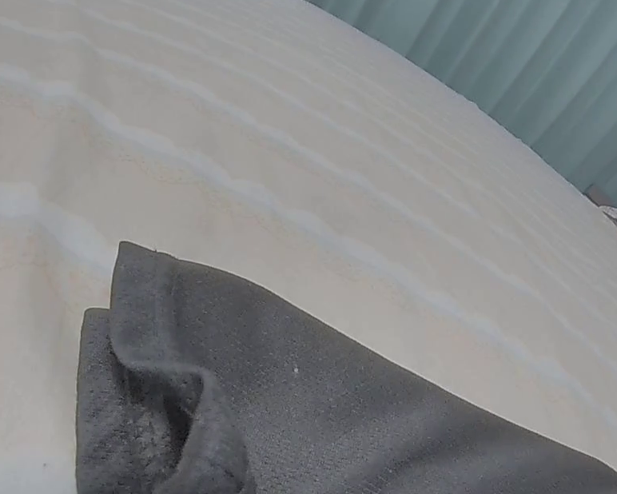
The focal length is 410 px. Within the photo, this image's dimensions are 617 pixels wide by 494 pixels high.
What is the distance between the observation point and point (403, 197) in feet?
0.954

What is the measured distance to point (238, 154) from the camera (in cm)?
21.5

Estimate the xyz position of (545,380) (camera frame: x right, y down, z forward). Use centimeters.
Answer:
(14.1, 7.1, 22.6)

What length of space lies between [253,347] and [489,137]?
0.829 metres

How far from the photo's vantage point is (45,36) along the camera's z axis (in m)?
0.220

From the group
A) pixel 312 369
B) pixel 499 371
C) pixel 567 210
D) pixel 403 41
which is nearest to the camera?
pixel 312 369

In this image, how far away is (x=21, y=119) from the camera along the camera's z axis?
0.150m

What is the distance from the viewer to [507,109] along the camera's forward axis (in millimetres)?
1488

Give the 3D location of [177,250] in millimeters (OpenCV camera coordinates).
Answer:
(-46, 1, 142)

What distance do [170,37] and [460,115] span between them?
0.640m

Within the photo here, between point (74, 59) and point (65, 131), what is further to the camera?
point (74, 59)

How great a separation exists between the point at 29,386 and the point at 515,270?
1.085 feet

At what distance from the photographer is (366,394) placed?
0.126m

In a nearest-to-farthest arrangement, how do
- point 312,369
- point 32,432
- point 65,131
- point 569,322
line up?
1. point 32,432
2. point 312,369
3. point 65,131
4. point 569,322

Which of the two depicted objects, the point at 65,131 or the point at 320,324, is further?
the point at 65,131

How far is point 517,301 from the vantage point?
278 millimetres

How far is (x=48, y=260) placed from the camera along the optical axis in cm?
11.1

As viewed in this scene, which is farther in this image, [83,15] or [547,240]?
[547,240]

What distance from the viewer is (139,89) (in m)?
0.217

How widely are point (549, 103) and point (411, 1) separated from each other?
0.601m

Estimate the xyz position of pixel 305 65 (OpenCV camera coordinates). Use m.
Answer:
(0.002, -0.191, 0.435)

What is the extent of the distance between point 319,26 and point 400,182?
0.569 meters

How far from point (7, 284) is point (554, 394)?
26.9cm
